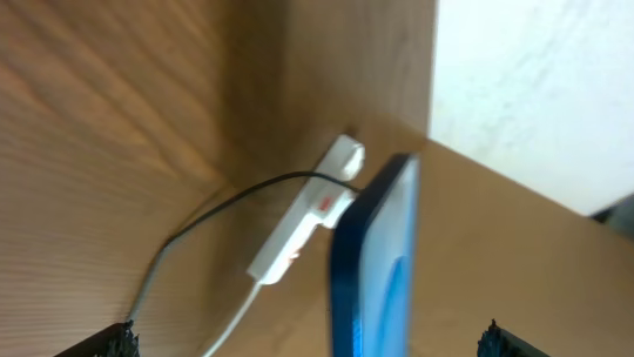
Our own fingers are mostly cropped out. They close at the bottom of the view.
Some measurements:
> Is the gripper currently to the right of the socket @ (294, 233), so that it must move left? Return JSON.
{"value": true}
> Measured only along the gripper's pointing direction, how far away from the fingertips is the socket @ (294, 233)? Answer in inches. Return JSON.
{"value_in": 12.9}
